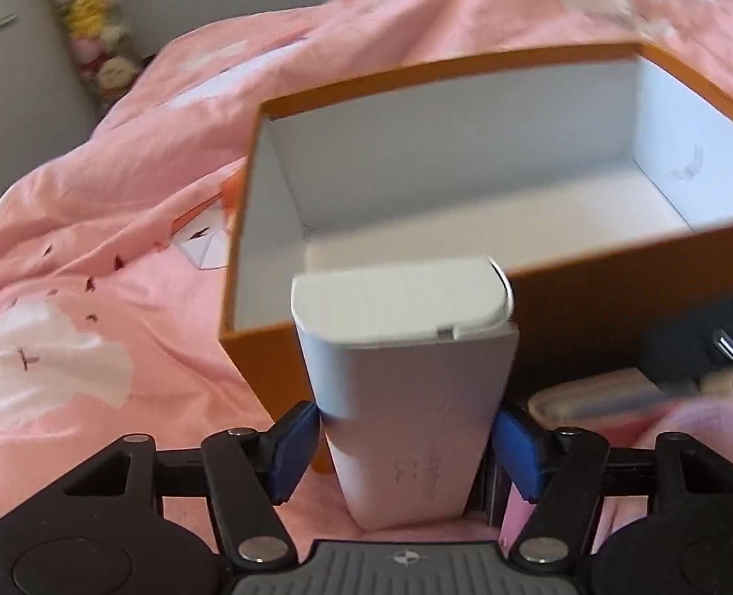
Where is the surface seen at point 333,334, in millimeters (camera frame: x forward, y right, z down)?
(115, -8, 9)

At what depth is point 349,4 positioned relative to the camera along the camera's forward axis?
0.790 metres

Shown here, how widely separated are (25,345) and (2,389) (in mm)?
48

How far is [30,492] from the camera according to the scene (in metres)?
0.146

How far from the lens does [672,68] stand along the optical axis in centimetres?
25.7

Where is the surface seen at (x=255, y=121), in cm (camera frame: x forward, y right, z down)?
(28.9, -7.3, -11.4)

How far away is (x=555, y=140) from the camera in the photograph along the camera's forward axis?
345 millimetres

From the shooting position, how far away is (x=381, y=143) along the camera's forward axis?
1.103 feet

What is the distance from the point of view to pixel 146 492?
73 millimetres

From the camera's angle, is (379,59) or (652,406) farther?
(379,59)

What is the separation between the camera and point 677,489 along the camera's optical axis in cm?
6.5

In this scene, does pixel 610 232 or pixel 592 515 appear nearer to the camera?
pixel 592 515

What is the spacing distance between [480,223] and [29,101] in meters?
1.770

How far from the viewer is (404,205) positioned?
0.374 metres

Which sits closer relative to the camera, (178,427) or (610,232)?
(178,427)

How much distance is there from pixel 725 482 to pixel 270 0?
2.119m

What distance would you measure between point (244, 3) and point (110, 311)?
1879 mm

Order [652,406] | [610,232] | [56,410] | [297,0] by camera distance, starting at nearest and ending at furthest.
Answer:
1. [652,406]
2. [56,410]
3. [610,232]
4. [297,0]

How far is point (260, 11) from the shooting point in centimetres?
172.0

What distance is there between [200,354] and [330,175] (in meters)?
0.161

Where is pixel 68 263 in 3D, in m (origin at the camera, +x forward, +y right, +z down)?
(0.374, -0.274, -0.031)

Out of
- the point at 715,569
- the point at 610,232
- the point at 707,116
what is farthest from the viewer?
the point at 610,232

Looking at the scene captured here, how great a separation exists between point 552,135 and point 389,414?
303mm
